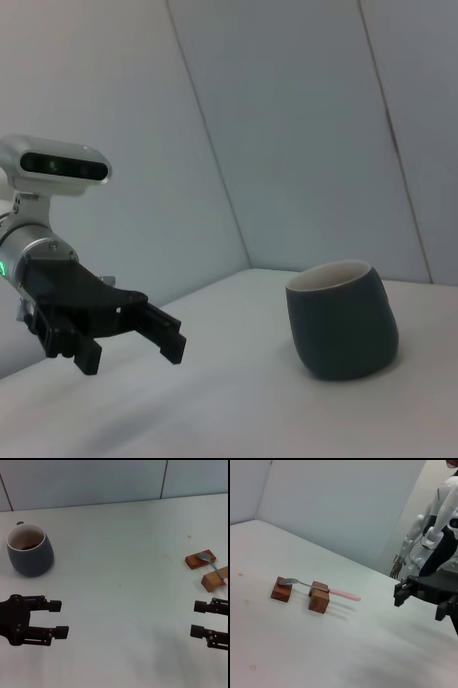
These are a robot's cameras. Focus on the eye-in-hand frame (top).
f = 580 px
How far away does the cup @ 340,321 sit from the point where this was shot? About 50.3 cm
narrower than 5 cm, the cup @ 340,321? No
